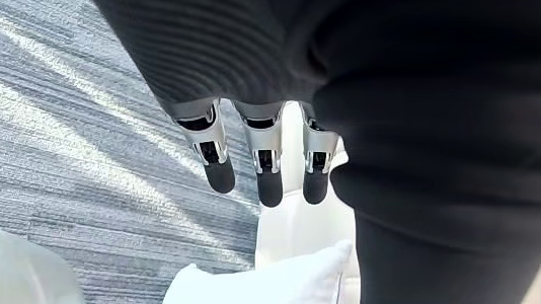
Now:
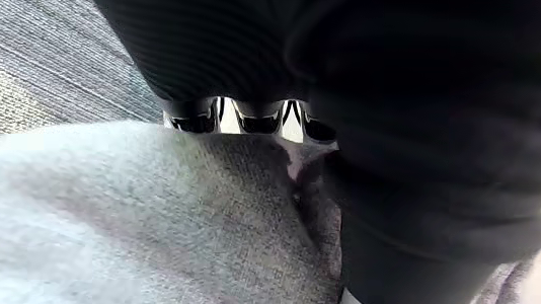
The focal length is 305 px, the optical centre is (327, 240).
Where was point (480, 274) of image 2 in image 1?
on the gripper
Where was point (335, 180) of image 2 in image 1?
on the gripper
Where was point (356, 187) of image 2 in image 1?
on the gripper
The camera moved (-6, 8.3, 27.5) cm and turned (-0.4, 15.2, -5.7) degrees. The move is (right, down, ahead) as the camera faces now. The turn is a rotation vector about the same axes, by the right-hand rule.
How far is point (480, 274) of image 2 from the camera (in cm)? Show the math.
In image 1: it moves with the camera, so can't triangulate
Estimated depth ≈ 6.6 cm
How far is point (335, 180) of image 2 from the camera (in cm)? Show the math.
In image 1: it moves with the camera, so can't triangulate
Estimated depth ≈ 6.5 cm
